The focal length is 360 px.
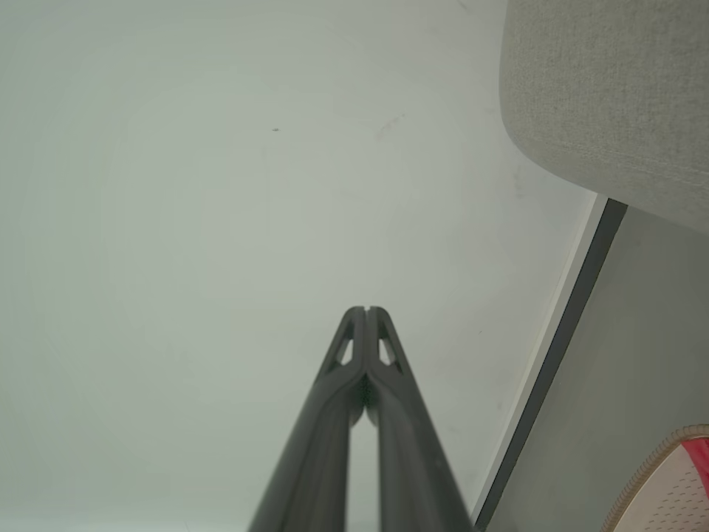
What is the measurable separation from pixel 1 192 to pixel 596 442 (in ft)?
3.587

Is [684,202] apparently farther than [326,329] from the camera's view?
No

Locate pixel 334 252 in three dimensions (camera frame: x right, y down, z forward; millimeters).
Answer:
(-35, -23, 619)

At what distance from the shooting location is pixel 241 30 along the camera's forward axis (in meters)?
0.498

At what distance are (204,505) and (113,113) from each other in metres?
0.899

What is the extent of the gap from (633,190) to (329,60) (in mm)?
426

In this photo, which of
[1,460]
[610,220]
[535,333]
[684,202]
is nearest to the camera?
[684,202]

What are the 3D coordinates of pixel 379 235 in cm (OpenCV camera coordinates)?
(4.2, -5.2, 60.8)

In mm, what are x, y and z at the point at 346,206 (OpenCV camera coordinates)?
(-13, -96, 589)

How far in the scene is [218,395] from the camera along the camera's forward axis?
0.733m

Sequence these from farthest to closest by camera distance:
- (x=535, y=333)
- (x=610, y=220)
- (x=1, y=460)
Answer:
(x=1, y=460) → (x=535, y=333) → (x=610, y=220)

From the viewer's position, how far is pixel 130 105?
526 mm

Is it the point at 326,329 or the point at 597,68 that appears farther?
the point at 326,329

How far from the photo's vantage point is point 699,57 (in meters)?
0.152

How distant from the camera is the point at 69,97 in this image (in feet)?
1.699

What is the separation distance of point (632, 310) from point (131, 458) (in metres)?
1.078

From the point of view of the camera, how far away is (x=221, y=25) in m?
0.495

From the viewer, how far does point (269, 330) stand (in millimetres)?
676

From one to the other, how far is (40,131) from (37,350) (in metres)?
0.412

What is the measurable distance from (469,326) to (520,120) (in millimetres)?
426

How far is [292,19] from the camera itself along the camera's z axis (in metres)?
0.494

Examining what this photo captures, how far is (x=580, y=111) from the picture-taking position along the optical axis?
24.9cm

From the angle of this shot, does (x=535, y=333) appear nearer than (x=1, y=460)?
Yes
